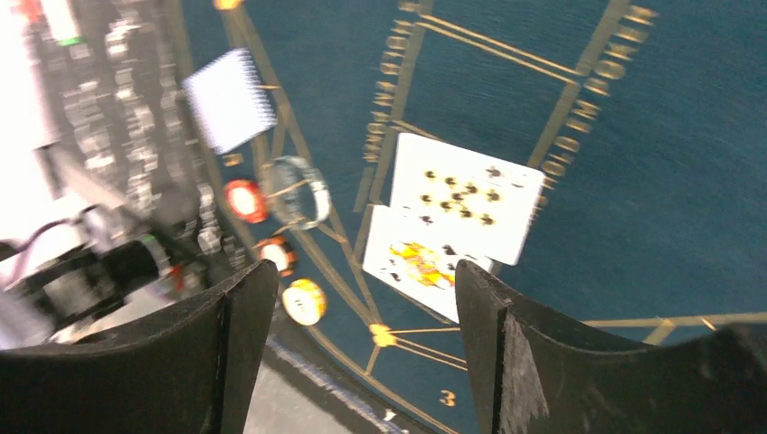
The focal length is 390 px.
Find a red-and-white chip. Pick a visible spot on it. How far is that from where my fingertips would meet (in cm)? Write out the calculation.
Where the fingertips would meet: at (363, 267), depth ≈ 14.9 cm
Red-and-white chip: at (246, 201), depth ≈ 35.6 cm
Ahead = object depth - fingertip depth = 35.6 - 14.9 = 20.7 cm
Right of the fingertips ≈ -11.7 cm
Down from the fingertips ≈ -3.6 cm
Distance = √(ahead² + right² + down²) = √(20.7² + (-11.7)² + (-3.6)²) = 24.0 cm
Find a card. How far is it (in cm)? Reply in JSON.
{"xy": [411, 259], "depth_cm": 28.6}
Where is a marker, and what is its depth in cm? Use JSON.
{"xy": [60, 24], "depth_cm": 45.5}
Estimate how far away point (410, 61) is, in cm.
22.7
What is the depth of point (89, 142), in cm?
53.7
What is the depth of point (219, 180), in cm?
38.5
